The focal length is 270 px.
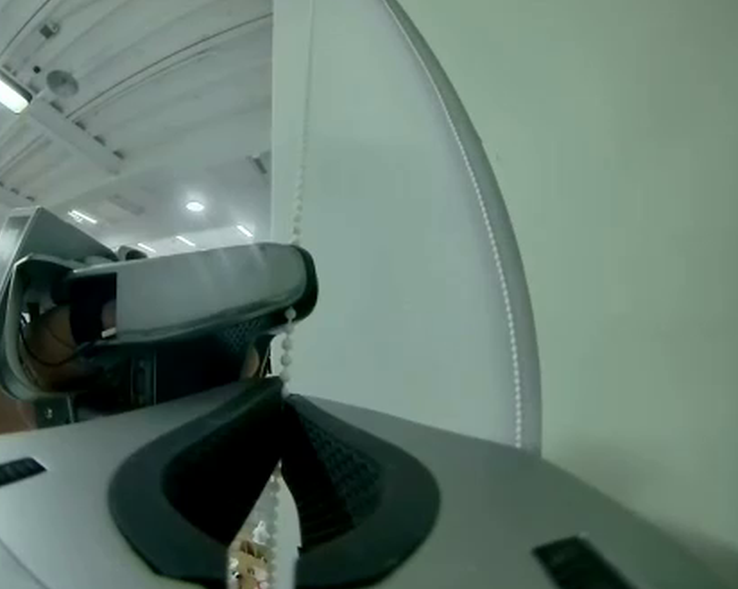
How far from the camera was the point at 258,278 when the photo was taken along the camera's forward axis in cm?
9.5

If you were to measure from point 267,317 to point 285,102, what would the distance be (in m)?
0.33

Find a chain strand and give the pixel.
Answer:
(289,333)

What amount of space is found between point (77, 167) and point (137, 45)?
153.7 centimetres

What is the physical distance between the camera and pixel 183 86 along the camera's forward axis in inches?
42.38

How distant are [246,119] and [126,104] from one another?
86.3 centimetres

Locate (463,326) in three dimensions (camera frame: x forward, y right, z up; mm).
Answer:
(243, 81, -28)

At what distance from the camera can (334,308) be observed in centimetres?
24.8

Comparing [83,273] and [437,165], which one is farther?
[437,165]

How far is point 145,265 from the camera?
0.08 m

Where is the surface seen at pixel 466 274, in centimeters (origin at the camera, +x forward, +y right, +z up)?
(25.0, 8.8, 1.6)

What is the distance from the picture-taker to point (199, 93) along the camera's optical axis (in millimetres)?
1171

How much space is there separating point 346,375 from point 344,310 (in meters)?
0.06

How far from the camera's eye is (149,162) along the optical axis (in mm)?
1455

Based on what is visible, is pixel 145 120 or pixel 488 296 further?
pixel 145 120

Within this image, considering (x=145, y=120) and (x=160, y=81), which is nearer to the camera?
(x=160, y=81)

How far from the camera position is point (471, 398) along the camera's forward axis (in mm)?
234

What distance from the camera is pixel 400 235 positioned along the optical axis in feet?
0.84
